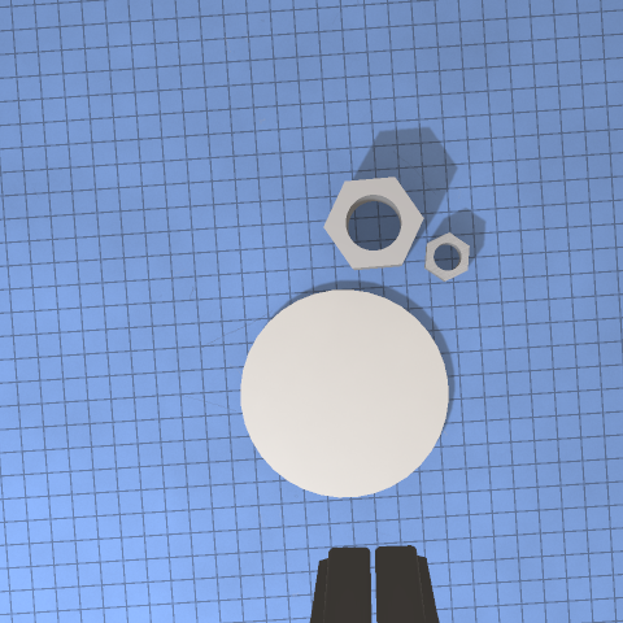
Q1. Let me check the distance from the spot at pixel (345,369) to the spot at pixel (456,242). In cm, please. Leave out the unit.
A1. 8

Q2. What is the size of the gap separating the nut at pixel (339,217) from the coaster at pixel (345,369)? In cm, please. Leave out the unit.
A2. 1

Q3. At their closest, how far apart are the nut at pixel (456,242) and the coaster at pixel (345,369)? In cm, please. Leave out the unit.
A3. 2

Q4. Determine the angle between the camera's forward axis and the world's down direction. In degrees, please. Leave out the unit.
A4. 6

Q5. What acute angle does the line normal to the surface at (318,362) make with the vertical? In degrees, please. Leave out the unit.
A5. 0

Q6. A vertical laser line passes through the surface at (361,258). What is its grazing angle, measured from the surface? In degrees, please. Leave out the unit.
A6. 90

